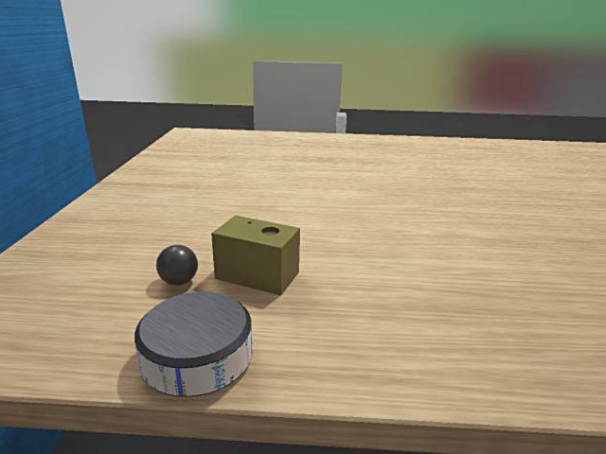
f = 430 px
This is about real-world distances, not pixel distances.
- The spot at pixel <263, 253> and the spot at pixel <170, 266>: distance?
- Around 8.8 centimeters
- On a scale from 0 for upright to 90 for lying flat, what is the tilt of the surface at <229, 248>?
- Around 0°
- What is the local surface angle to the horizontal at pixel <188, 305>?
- Around 0°
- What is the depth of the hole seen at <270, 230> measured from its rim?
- Around 0.5 centimeters
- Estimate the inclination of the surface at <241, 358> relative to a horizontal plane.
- Around 90°
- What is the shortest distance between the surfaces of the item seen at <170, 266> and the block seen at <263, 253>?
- Around 1.5 centimeters
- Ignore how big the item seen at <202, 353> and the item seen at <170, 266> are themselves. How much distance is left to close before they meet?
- Around 5.0 centimeters
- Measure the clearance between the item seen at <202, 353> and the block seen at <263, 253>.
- Around 5.9 centimeters
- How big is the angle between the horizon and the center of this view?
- Around 26°
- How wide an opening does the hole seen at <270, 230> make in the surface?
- Around 1.8 centimeters
